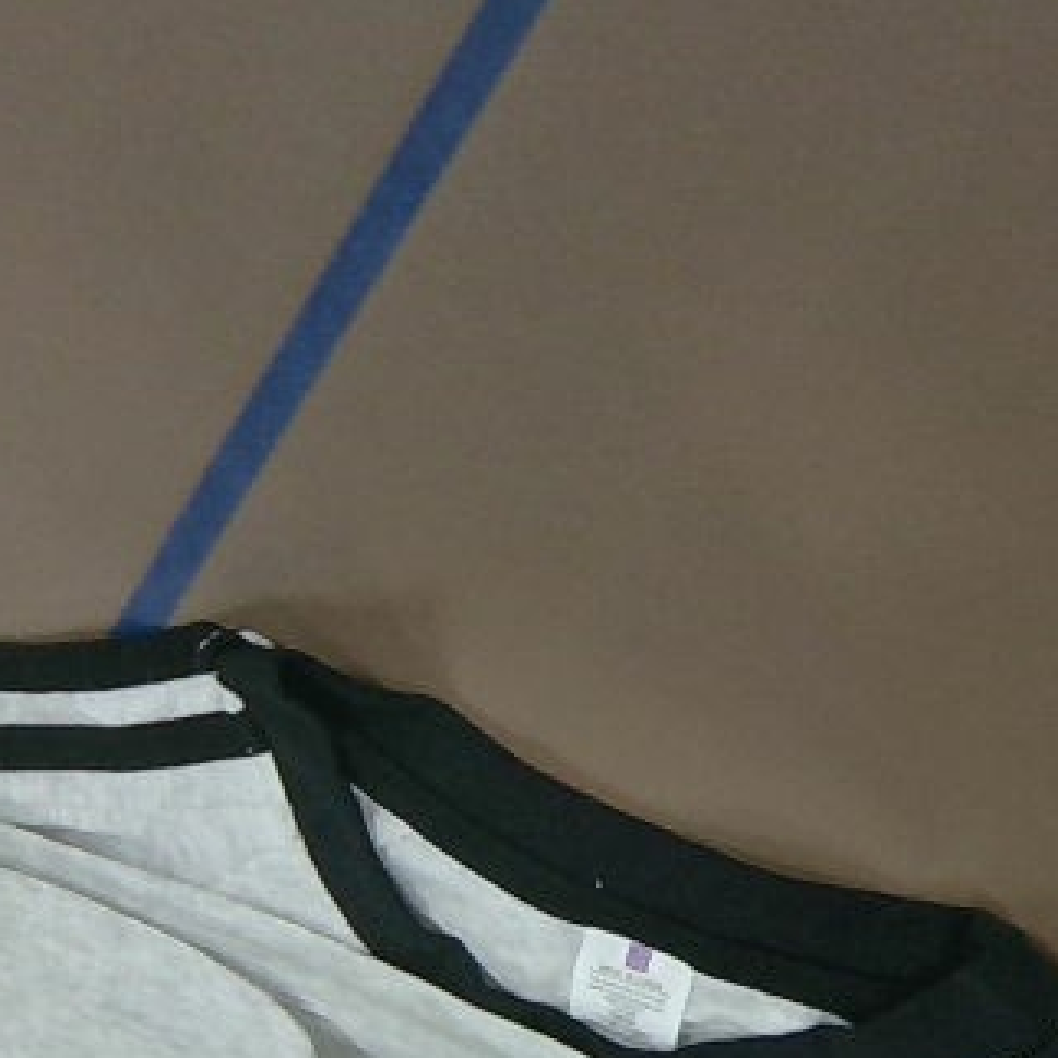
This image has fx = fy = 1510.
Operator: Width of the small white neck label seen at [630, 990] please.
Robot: 2.4 cm.
